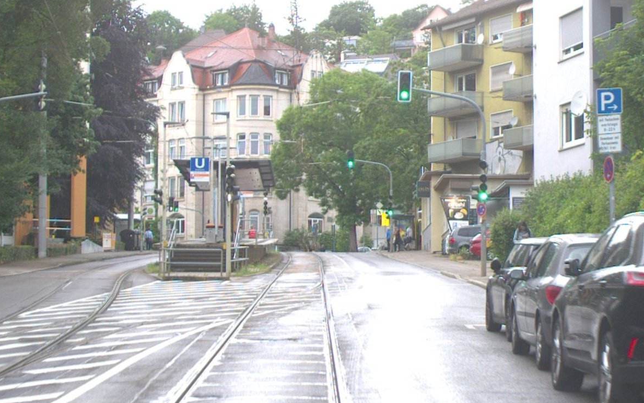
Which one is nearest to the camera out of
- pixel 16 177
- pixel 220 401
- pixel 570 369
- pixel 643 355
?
pixel 643 355

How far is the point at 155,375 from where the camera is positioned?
19168 millimetres

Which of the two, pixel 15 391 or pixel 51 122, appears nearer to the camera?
pixel 15 391

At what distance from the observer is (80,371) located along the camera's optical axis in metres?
20.0

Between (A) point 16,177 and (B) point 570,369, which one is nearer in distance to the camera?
(B) point 570,369

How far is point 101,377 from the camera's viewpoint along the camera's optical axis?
1905 centimetres

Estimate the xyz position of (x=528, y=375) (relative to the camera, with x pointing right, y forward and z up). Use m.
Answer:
(2.19, 19.81, -1.83)

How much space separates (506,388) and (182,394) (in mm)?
3283

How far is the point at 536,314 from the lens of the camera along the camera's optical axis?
22.8 meters

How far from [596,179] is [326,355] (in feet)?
89.9

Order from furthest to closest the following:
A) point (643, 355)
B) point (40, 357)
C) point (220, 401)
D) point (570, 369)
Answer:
1. point (40, 357)
2. point (570, 369)
3. point (220, 401)
4. point (643, 355)

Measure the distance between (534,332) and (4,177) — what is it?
2015 inches

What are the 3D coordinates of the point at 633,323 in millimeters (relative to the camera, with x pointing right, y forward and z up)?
(2443, 14641, -947)

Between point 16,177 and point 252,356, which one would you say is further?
point 16,177

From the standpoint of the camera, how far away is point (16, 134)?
73.5m

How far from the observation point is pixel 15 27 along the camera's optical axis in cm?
7420

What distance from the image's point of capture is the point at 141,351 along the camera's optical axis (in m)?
22.8

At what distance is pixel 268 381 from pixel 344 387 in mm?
1002

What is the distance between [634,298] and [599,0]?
141 feet

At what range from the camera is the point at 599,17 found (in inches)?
2227

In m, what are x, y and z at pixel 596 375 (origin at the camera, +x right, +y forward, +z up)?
(2.60, 17.72, -1.64)

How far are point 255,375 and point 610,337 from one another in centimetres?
517

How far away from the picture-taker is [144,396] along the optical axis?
17142 millimetres
